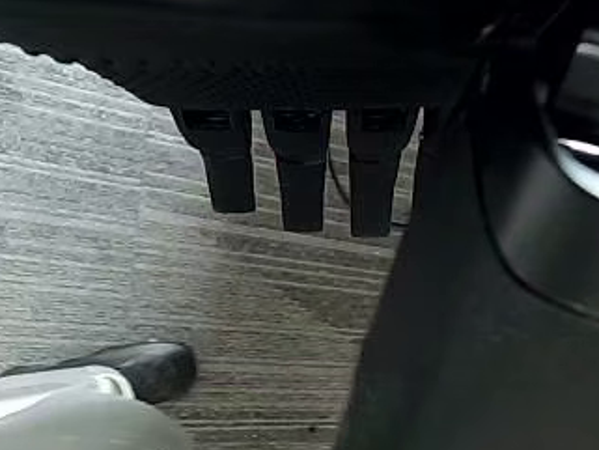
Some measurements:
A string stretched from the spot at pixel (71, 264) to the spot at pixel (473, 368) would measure 58.7 cm.
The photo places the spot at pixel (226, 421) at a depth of 64.7 cm.
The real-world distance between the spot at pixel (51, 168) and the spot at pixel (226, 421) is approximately 32.9 cm.
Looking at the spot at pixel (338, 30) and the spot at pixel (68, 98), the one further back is the spot at pixel (68, 98).
